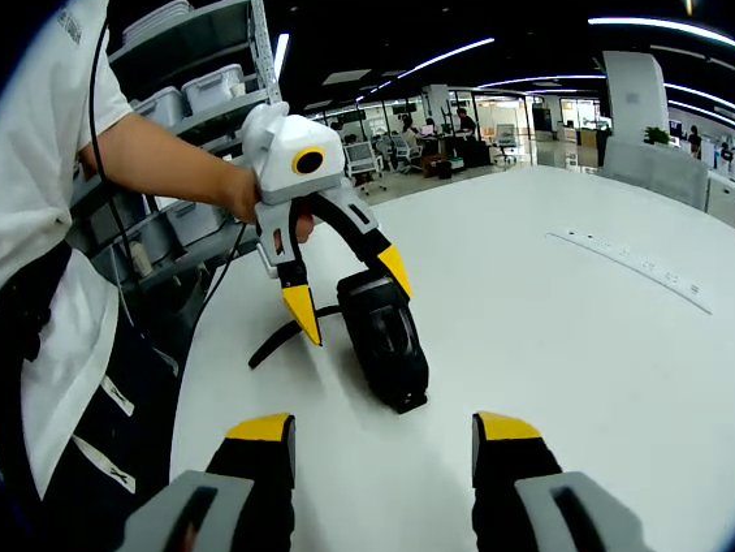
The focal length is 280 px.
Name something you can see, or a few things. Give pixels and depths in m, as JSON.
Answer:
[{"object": "tape measure", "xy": [385, 331], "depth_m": 0.175}]

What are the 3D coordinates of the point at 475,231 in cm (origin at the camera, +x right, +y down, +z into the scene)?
(17.9, -7.6, 42.9)

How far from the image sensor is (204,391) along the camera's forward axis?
9.61 inches

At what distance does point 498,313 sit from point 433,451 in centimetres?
15.3

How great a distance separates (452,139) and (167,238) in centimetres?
479.9

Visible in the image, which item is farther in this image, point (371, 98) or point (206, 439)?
point (371, 98)

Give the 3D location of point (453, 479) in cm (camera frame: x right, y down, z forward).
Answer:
(5.0, 12.4, 12.8)

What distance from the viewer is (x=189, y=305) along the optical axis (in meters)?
1.329

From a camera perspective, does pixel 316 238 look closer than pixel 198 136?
Yes

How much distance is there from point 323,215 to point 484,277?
19.7 cm

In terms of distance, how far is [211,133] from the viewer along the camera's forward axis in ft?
3.622

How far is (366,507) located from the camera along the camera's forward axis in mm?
124

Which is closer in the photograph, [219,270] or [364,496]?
[364,496]

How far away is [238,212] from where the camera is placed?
10.09 inches

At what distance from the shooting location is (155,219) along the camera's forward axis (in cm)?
111.6

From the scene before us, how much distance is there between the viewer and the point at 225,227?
125.1 cm

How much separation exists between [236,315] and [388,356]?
29.1 centimetres

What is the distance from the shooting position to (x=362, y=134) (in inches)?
212.13
